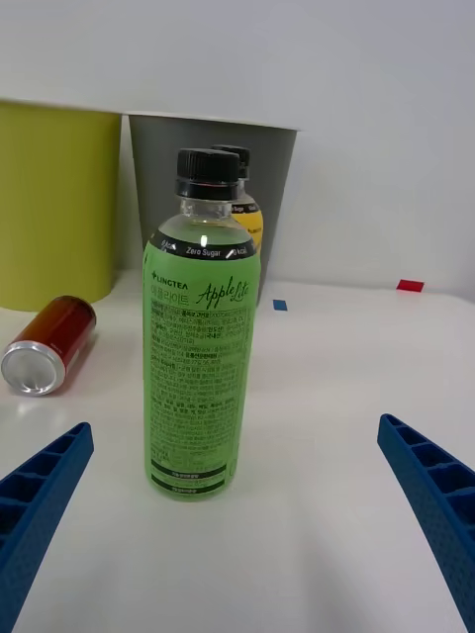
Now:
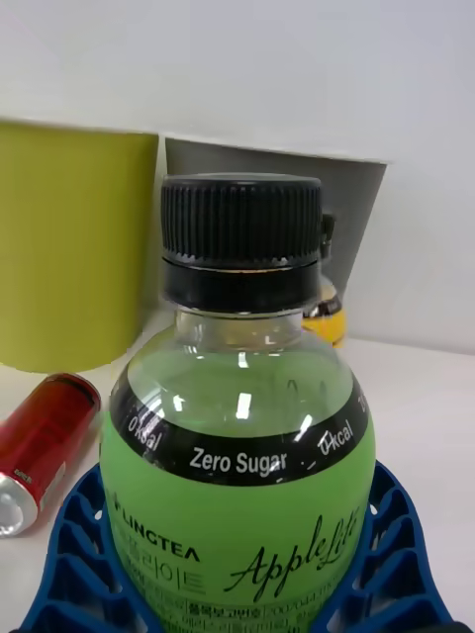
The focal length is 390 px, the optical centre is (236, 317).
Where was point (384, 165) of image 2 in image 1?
[295, 131]
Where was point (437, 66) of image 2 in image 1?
[332, 59]
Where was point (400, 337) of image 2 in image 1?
[326, 277]
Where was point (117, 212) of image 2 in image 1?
[95, 174]
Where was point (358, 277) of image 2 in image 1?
[289, 229]
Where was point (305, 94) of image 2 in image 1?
[235, 81]
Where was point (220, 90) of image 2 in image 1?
[167, 78]
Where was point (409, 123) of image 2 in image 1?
[315, 102]
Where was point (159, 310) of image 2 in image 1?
[127, 268]
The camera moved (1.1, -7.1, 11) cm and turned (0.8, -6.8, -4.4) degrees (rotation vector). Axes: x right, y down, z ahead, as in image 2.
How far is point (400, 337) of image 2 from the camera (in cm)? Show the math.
Same point in image 1: (326, 277)
Lens distortion: small
Corrected for the turn = (326, 277) rotated by (-0.8, 6.8, 4.4) degrees = (379, 290)
Parallax in y = 290 - 337 = -47 px
Pixels from centre = 290 - 317 = -27 px
Depth = (focal length * move down - pixels from centre * move ahead) / parallax = (390 * (-7.1) - (-27) * 11) / (-47) = (-2769 - (-297)) / (-47) = -2472 / (-47) = 52.6 cm
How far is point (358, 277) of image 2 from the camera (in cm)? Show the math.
Same point in image 1: (289, 229)
Lens distortion: small
Corrected for the turn = (289, 229) rotated by (-0.8, 6.8, 4.4) degrees = (343, 239)
Parallax in y = 239 - 277 = -38 px
Pixels from centre = 239 - 317 = -78 px
Depth = (focal length * move down - pixels from centre * move ahead) / parallax = (390 * (-7.1) - (-78) * 11) / (-38) = (-2769 - (-858)) / (-38) = -1911 / (-38) = 50.3 cm
